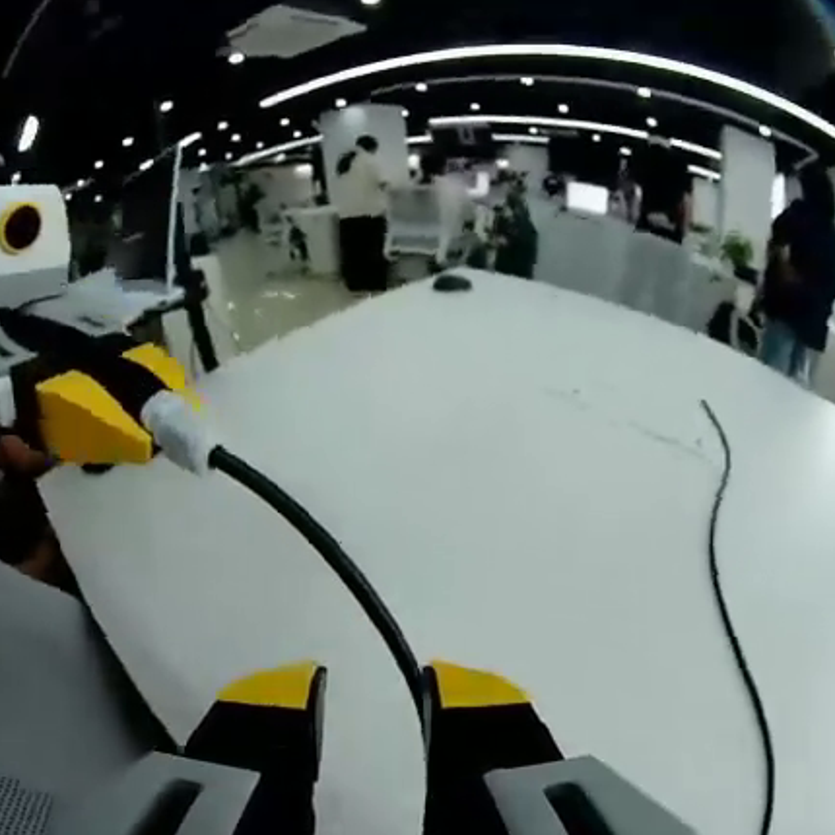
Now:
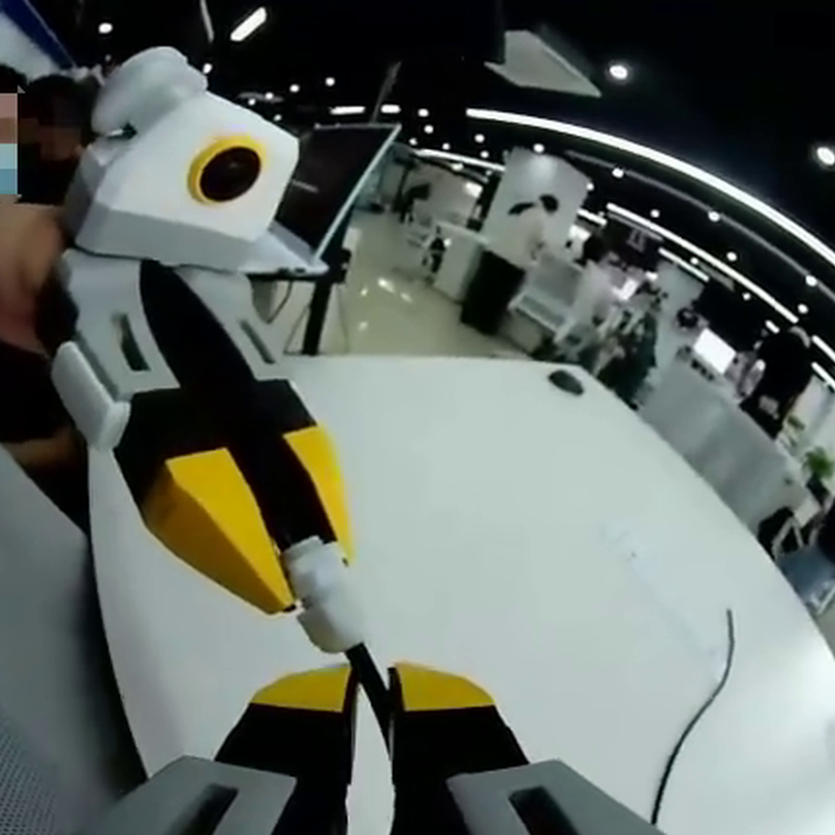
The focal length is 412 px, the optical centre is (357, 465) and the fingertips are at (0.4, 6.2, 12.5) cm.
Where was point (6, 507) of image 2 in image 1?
out of view
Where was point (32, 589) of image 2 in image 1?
[47, 656]
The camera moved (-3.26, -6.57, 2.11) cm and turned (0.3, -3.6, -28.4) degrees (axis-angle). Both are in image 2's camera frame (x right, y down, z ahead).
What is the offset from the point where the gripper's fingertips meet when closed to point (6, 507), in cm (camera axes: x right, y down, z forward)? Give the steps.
In image 1: out of view, so can't triangulate
Depth by eye ~ 21.1 cm
Right of the camera ~ -24.8 cm
Down from the camera ~ 3.0 cm
Offset = (right, down, depth) - fingertips = (-24.8, 3.0, 21.1) - (0.4, 6.2, 12.5) = (-25.2, -3.2, 8.6) cm
Between the fingers? no
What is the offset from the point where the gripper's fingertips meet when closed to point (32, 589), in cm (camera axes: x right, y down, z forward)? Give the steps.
In image 1: (47, 656)
Lens distortion: too large to triangulate
Depth by eye ~ 21.5 cm
Right of the camera ~ -23.2 cm
Down from the camera ~ 8.8 cm
Offset = (right, down, depth) - fingertips = (-23.2, 8.8, 21.5) - (0.4, 6.2, 12.5) = (-23.6, 2.6, 9.0) cm
Between the fingers? no
